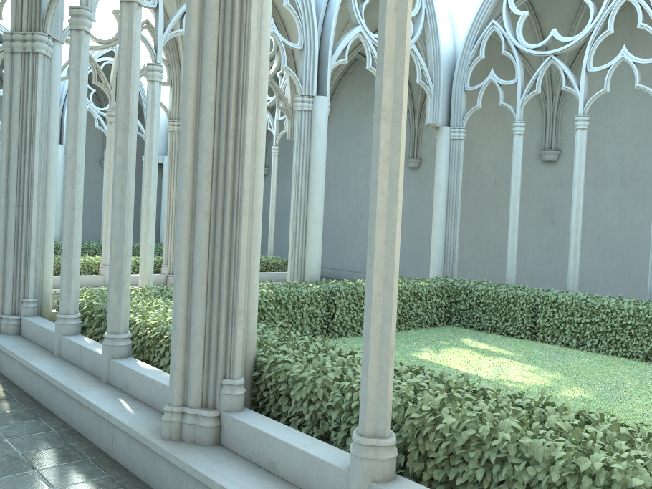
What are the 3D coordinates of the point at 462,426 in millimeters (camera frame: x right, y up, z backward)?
(724, -964, -3377)

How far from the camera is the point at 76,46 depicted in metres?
6.70

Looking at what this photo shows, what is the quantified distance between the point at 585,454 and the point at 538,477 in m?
0.40

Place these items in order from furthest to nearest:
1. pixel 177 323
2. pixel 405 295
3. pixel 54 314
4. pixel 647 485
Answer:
pixel 405 295 > pixel 54 314 > pixel 177 323 > pixel 647 485

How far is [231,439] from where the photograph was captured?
4260 mm

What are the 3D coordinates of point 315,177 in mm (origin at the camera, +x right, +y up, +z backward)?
(-176, 1145, -10782)

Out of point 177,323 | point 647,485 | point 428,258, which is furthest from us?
point 428,258

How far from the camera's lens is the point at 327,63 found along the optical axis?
35.9 ft

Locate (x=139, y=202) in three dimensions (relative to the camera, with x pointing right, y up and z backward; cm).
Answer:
(-799, 178, -2722)

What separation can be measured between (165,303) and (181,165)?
2994 mm

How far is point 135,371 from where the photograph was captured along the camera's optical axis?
5375 mm

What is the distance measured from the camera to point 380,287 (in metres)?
3.29

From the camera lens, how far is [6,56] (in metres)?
7.79

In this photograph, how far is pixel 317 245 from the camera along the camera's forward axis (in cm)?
1083

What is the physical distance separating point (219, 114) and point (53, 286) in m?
9.77

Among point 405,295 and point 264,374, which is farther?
point 405,295

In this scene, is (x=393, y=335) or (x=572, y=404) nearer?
(x=393, y=335)

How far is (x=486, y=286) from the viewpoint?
38.4 feet

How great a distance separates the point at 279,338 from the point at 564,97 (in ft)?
42.6

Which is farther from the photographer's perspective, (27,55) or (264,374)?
(27,55)

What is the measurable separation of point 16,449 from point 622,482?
4427 millimetres

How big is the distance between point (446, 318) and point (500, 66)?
28.6 feet

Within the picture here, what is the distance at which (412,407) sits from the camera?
3596 millimetres
